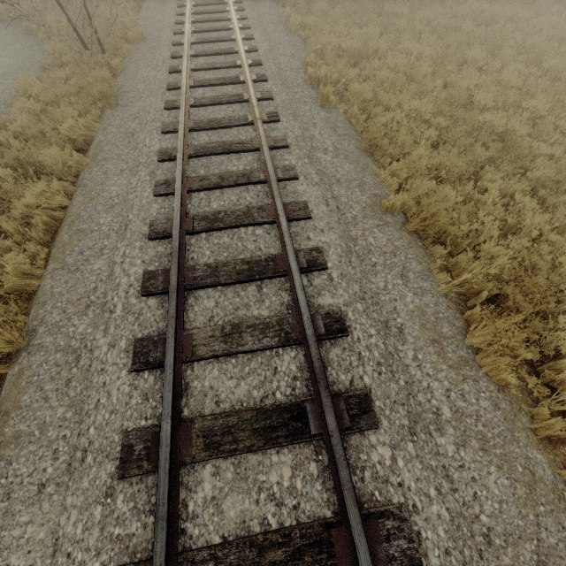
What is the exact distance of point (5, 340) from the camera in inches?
135

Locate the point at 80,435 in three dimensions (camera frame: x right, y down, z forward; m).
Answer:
(-2.11, 1.58, 2.94)

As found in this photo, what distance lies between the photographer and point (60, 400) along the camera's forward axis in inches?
124

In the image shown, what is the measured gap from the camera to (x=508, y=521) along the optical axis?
99.9 inches

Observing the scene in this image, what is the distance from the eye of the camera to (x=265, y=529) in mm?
2412

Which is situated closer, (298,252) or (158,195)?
(298,252)

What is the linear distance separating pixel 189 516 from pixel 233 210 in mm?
3770

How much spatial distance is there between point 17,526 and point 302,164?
585cm

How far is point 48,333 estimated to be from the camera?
142 inches

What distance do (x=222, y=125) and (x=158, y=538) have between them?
255 inches

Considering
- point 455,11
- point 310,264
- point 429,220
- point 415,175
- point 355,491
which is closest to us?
point 355,491

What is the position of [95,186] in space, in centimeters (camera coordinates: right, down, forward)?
(-345, -179, 523)

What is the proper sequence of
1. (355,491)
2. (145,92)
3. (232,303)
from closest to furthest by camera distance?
1. (355,491)
2. (232,303)
3. (145,92)

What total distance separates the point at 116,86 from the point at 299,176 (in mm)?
6387

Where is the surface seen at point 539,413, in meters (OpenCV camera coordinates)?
(3.03, 1.54, 3.35)

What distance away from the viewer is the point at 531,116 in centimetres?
692

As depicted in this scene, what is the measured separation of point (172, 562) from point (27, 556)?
4.43ft

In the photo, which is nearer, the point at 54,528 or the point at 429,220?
the point at 54,528

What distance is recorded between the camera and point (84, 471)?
107 inches

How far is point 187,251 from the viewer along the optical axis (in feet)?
13.5

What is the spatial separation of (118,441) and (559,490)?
4364mm

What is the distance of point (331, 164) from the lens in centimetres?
546

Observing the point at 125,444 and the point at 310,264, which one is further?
the point at 310,264
